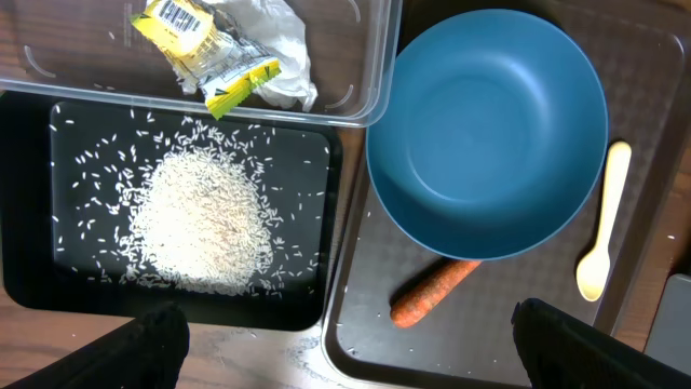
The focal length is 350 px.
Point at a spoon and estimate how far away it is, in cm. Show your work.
Location: (594, 266)
Edge pixels: (585, 299), (624, 142)
Span in the image = √((624 - 585)² + (299 - 142)²) = 162 px
Actual span ≈ 16.3 cm
Distance from the camera = focal length × actual span / span in the image = 350 × 16.3 / 162 = 35.2 cm
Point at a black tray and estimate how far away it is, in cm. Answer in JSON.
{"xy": [44, 285], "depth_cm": 31.9}
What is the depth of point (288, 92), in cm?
28.8
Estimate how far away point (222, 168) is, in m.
0.323
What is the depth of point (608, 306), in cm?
36.9
